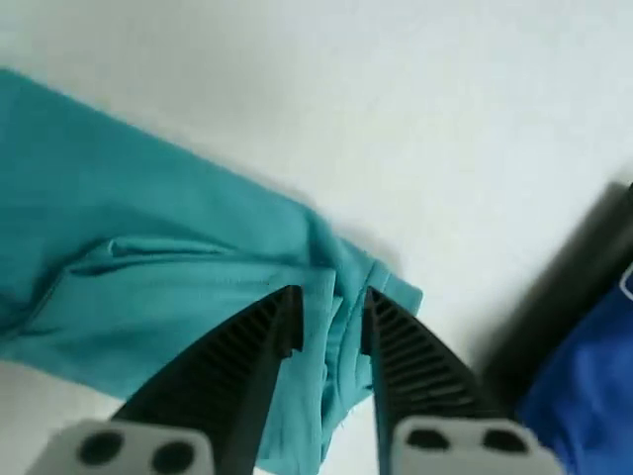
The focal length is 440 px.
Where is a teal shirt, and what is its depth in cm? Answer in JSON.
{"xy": [135, 242], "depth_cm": 19.1}
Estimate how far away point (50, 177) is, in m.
0.188
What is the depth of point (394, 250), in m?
0.214
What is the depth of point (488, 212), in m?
0.217
